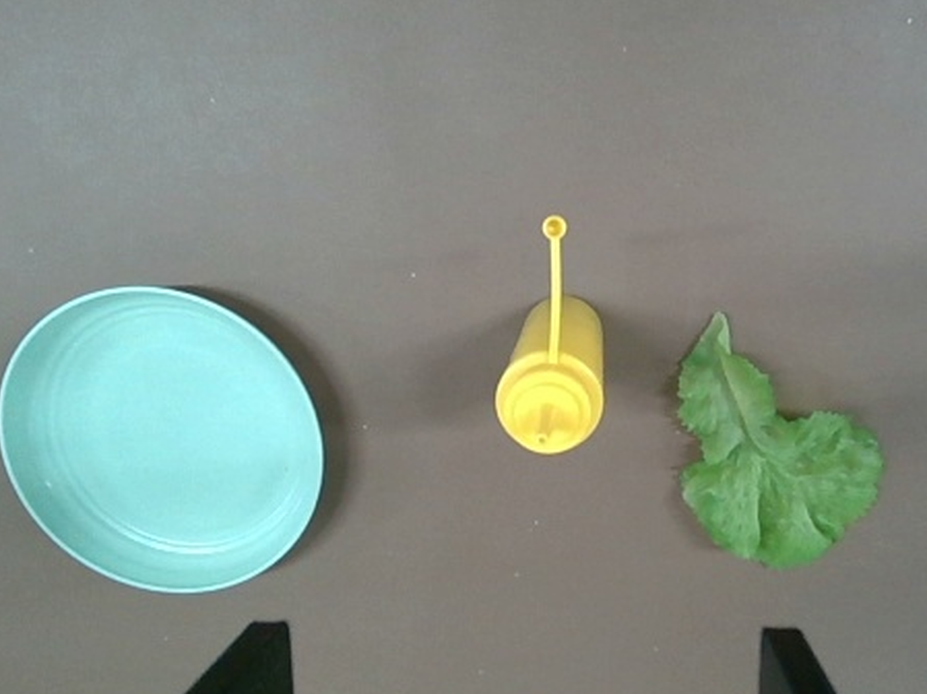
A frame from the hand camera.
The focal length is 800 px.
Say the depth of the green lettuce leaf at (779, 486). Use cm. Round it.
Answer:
About 50 centimetres
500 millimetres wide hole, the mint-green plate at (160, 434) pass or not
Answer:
Yes
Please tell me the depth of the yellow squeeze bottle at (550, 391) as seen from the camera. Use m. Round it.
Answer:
About 0.34 metres
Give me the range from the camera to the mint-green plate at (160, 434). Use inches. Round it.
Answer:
About 20 inches
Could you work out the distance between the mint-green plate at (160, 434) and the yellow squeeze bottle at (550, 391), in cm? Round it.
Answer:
About 30 centimetres
